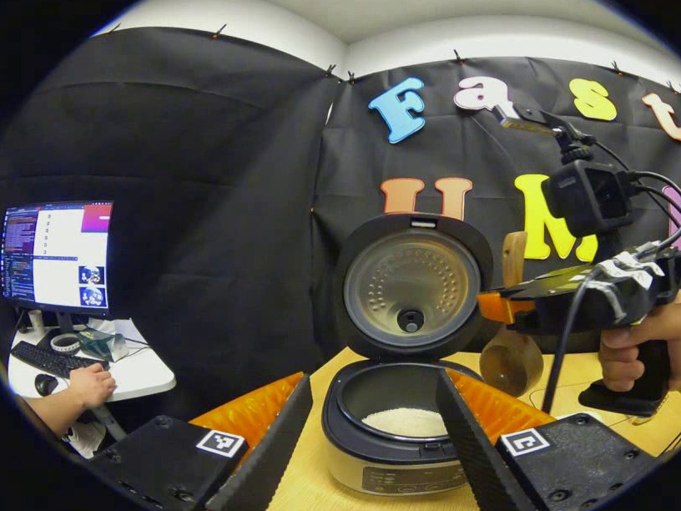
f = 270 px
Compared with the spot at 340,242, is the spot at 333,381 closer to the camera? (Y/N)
Y.
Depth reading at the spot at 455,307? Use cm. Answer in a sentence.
It's about 35.7 centimetres away.
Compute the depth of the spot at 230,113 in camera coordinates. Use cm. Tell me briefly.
76.1 centimetres, roughly.
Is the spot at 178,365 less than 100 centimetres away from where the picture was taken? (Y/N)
Y.
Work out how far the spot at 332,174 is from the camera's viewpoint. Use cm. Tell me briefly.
98.3 centimetres.
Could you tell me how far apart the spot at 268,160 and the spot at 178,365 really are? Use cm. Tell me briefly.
About 85.9 centimetres, straight-line.
